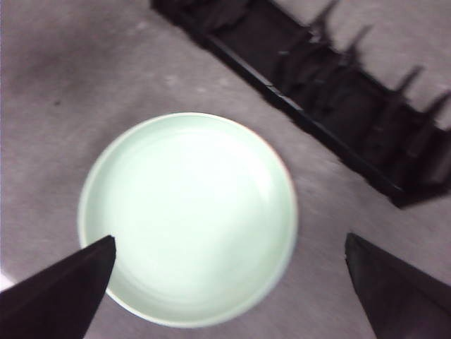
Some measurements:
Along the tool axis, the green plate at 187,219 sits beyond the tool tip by 18.2 cm.
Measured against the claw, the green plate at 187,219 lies left.
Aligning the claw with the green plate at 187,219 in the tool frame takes 4.6 cm to the left and 9.5 cm down.
